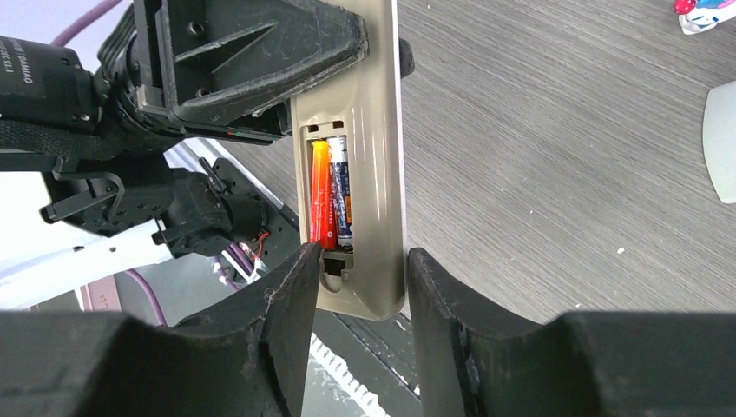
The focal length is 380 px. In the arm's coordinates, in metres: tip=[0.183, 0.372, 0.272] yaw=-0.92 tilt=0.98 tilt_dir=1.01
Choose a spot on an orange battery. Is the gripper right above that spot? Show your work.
Orange battery: at (323, 228)
Spot straight below the gripper: (362, 252)
Offset right in the image: about -0.011 m
Offset up in the image: about 0.011 m
Image right, in the arm's axes = (cos(yaw), sin(yaw)) = (cos(-0.92), sin(-0.92)) = (0.606, -0.796)
Image up, in the arm's axes = (-sin(yaw), cos(yaw)) = (0.796, 0.606)
Move = offset right * image right + offset up * image up = -0.011 * (0.606, -0.796) + 0.011 * (0.796, 0.606) = (0.002, 0.015) m
Goal = tip + move = (0.183, 0.372) + (0.002, 0.015) = (0.185, 0.387) m
Length of the move = sqrt(0.002^2 + 0.015^2) = 0.015 m
Lined up (within 0.02 m)? 0.015 < 0.02, so yes
